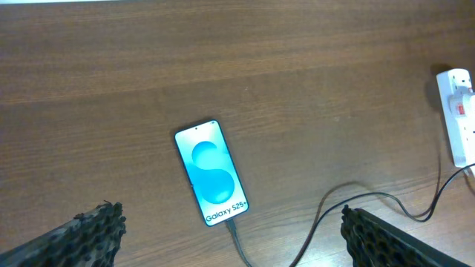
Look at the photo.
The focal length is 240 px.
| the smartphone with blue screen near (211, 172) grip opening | 73 mm |
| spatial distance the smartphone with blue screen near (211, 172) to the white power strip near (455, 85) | 534 mm |
